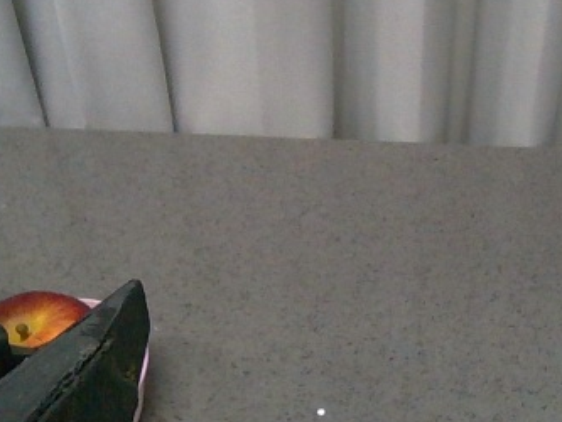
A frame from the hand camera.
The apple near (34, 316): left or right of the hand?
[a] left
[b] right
a
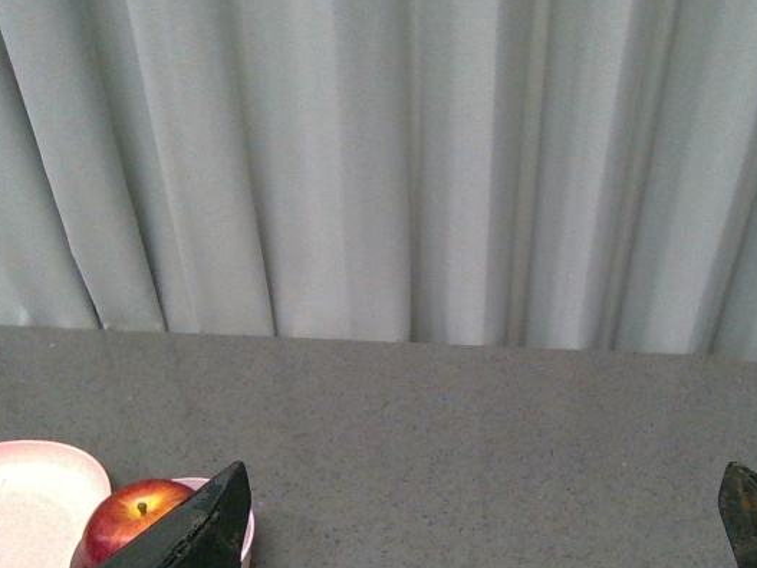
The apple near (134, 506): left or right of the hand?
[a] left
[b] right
a
